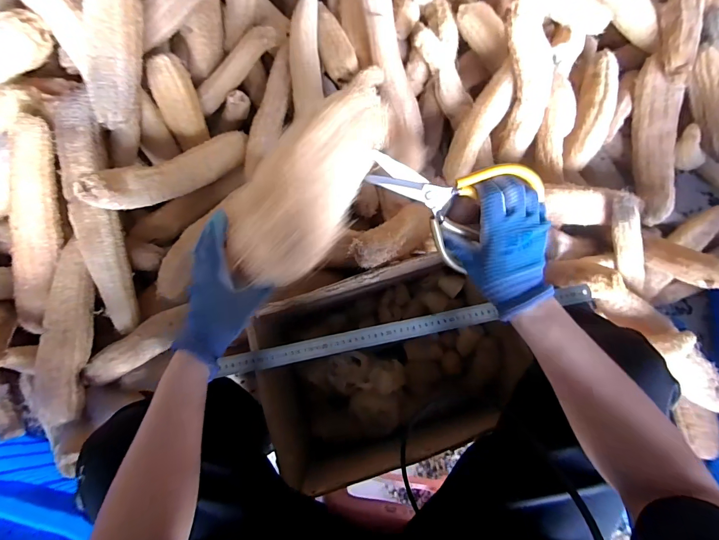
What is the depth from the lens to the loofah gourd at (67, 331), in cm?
66.3
